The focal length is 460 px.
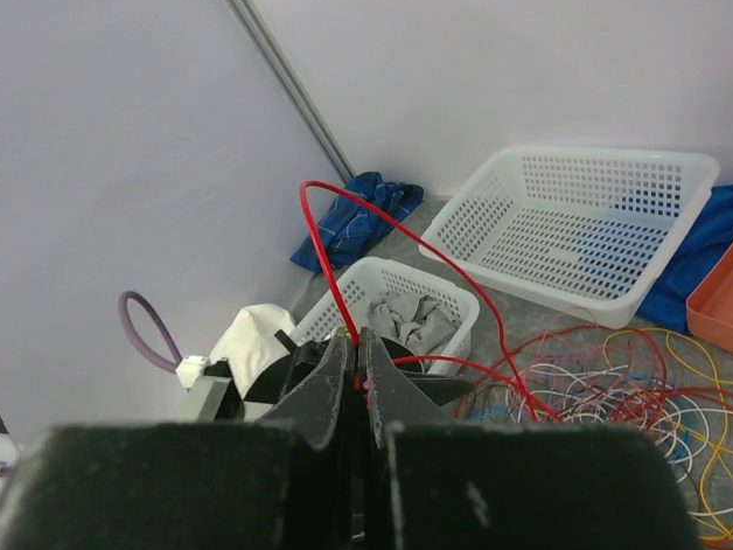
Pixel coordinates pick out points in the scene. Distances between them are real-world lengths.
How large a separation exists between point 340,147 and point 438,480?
3.491ft

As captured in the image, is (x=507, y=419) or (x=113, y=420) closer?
(x=507, y=419)

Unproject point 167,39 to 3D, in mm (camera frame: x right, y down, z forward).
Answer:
(-337, -400, 763)

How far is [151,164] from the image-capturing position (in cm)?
77.5

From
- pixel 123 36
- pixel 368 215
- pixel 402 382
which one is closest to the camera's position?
pixel 402 382

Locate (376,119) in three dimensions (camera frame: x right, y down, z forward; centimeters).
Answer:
(2.0, -31.3, 91.7)

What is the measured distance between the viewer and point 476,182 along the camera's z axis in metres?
0.786

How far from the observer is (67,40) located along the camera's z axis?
0.662m

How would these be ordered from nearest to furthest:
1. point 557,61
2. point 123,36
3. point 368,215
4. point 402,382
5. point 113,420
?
1. point 402,382
2. point 557,61
3. point 123,36
4. point 113,420
5. point 368,215

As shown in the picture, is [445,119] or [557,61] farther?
[445,119]

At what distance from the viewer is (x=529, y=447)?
0.033 meters

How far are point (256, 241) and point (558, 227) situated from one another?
0.584 metres

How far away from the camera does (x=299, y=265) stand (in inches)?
39.48

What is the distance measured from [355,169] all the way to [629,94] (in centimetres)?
60.6

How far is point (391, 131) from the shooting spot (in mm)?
921

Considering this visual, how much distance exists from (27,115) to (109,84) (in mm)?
126

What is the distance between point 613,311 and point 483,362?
0.212 metres

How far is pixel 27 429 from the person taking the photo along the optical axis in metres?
0.697

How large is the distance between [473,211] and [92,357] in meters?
0.688

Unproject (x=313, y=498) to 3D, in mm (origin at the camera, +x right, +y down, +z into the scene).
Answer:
(-6, 25, 51)

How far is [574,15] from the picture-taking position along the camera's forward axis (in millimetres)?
579

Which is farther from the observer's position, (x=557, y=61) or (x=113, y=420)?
(x=113, y=420)

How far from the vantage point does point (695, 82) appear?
1.863ft
